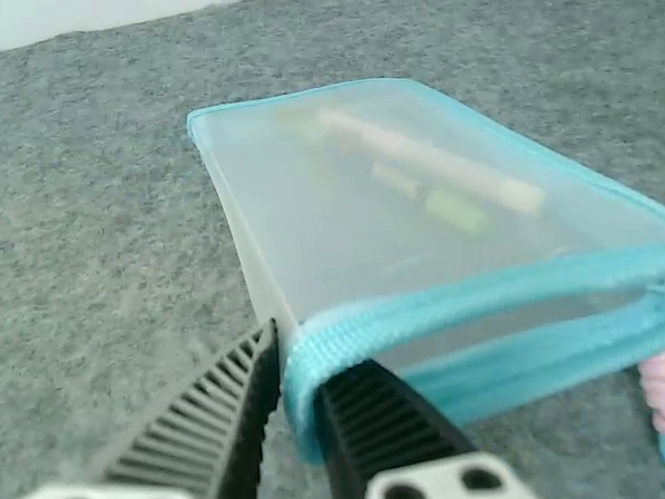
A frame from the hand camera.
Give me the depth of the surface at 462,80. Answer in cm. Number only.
30.5
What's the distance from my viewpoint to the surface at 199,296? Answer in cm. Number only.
22.4
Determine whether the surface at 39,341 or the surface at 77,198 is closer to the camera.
surface at 39,341
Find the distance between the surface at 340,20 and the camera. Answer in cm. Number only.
35.8
